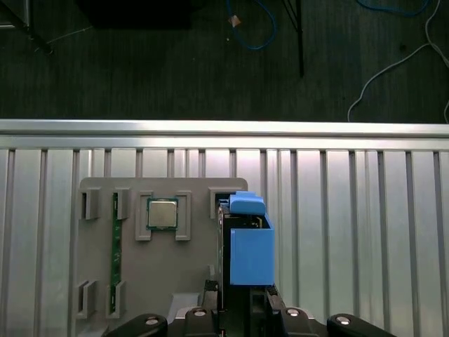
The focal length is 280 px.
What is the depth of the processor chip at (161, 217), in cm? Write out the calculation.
True size ~ 3.7 cm
Endpoints: (161, 230), (162, 199)
Size in the image = sqrt((162 - 161)**2 + (230 - 199)**2) = 31 px
Depth = focal length * true size / size in the image = 280 * 3.7 / 31 = 33.4 cm
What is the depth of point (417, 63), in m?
1.278
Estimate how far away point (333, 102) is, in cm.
122.7
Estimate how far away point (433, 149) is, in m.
0.374
